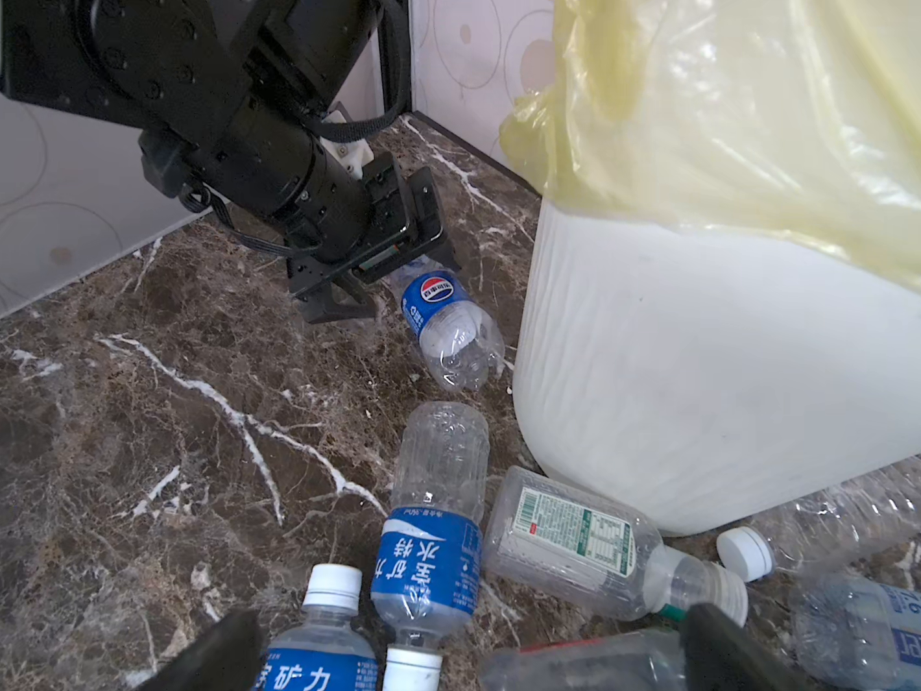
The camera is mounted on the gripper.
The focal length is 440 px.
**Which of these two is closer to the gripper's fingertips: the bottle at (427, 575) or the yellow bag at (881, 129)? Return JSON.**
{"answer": "yellow bag"}

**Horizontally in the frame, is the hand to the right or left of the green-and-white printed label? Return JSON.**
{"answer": "left"}

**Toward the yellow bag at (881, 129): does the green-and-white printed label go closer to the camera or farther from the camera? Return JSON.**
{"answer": "closer"}

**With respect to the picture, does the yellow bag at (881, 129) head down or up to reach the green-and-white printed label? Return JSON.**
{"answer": "down"}

